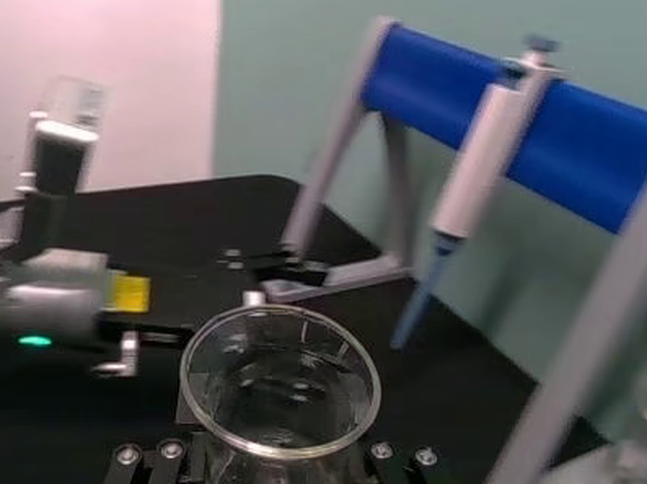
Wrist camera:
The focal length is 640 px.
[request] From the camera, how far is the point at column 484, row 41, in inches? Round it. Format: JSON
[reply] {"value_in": 23}
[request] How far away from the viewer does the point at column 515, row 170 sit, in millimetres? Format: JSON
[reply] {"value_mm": 433}
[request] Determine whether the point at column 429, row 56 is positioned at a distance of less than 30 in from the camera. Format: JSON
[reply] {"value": true}
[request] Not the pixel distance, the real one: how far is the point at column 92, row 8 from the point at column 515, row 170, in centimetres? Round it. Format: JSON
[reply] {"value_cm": 76}
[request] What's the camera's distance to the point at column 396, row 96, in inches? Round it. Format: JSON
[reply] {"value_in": 21}
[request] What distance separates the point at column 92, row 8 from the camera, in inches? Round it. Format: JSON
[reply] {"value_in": 37}
